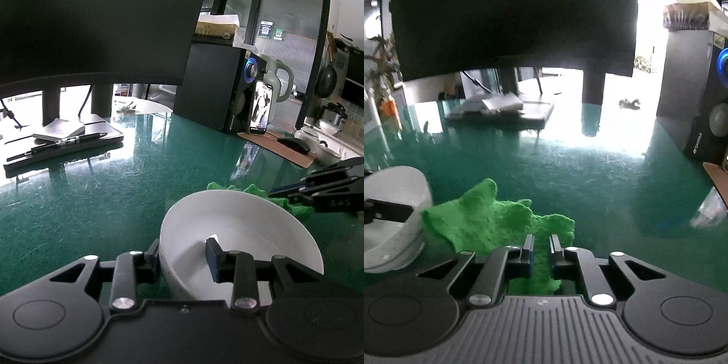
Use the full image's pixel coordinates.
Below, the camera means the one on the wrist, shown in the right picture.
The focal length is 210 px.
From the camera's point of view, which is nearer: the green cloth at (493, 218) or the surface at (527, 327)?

surface at (527, 327)

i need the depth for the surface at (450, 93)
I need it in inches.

68.9

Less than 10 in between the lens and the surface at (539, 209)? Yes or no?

yes

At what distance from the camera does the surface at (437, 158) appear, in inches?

11.1

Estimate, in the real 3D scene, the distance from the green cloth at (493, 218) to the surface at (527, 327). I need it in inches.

4.2

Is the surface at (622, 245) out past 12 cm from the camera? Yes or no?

yes

